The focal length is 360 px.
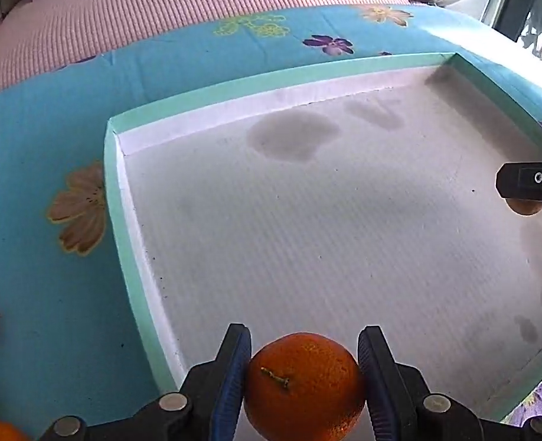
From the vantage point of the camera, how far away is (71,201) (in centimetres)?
20.3

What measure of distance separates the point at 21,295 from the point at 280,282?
0.14 m

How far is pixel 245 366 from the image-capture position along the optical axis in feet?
0.34

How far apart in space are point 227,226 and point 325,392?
11.3 centimetres

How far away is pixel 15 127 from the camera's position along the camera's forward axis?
247mm

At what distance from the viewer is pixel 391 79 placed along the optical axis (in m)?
0.27

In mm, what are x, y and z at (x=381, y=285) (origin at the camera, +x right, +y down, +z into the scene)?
(54, 32, 170)

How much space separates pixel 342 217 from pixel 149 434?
5.99 inches

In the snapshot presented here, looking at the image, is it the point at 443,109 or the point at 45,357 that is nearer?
the point at 45,357

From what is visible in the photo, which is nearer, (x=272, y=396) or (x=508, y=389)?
(x=272, y=396)

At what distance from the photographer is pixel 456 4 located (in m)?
0.49

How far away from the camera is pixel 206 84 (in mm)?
270

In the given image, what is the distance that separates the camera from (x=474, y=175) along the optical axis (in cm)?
21.7

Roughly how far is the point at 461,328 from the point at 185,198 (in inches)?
6.38

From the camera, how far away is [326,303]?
0.16 metres

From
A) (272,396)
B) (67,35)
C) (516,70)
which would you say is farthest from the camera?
(67,35)

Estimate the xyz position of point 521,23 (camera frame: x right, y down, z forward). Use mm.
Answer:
(725, -603, 769)

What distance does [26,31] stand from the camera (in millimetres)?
384

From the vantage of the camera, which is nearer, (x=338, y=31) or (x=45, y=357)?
(x=45, y=357)

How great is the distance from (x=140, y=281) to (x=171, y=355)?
34 mm

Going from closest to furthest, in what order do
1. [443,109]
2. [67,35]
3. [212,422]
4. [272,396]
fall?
[212,422] < [272,396] < [443,109] < [67,35]

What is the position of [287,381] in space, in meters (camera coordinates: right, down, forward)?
(0.004, 0.044, 0.093)

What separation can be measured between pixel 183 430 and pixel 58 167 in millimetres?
216
